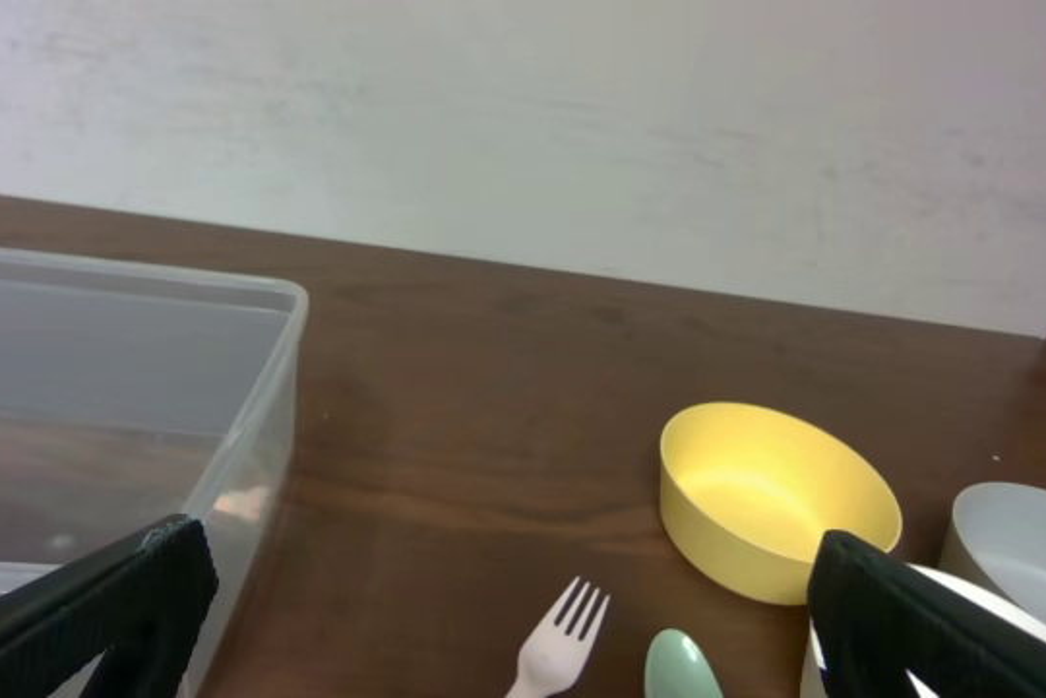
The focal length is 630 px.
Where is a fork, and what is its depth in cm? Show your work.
Position in the image: (556, 648)
Endpoints: (534, 632), (586, 658)
Apparent span = √((586 - 534)² + (658 - 632)²) = 58 px
Real span ≈ 2.4 cm
Depth = focal length × real span / apparent span = 630 × 2.4 / 58 = 26.1 cm
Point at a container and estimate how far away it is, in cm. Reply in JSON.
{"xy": [768, 483], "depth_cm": 37.9}
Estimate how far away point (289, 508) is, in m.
0.322
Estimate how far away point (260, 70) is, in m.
0.531
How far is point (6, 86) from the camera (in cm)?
54.4
